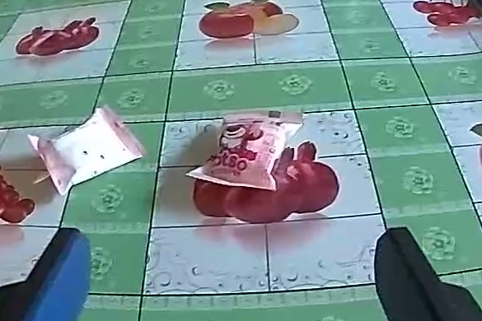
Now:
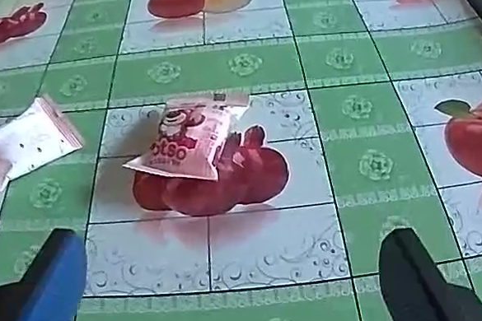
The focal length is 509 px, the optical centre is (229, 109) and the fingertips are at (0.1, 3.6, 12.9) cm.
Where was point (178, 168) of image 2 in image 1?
[238, 178]
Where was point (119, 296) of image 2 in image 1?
[182, 295]
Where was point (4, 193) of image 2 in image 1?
[66, 197]
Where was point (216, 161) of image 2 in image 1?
[273, 173]
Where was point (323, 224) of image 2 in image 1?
[371, 232]
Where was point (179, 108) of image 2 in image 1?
[237, 123]
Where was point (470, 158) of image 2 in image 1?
out of view
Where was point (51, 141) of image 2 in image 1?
[113, 149]
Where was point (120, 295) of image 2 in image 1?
[184, 293]
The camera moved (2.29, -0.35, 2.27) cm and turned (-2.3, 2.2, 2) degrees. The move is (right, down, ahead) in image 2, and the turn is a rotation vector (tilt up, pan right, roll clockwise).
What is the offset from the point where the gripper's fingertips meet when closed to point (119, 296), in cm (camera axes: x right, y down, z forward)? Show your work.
Match in image 1: (182, 295)
Lens distortion: too large to triangulate
Depth by eye ≈ 23.2 cm
Right of the camera ≈ -5.4 cm
Down from the camera ≈ 9.2 cm
From the fingertips = (right, down, depth) − fingertips = (-5.4, 9.2, 23.2) − (0.1, 3.6, 12.9) = (-5.5, 5.6, 10.3) cm
Between the fingers? no
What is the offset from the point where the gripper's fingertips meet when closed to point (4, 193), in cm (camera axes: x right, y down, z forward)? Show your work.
Match in image 1: (66, 197)
Lens distortion: too large to triangulate
Depth by eye ≈ 28.7 cm
Right of the camera ≈ -13.8 cm
Down from the camera ≈ 5.2 cm
From the fingertips = (right, down, depth) − fingertips = (-13.8, 5.2, 28.7) − (0.1, 3.6, 12.9) = (-13.9, 1.6, 15.8) cm
Between the fingers? no
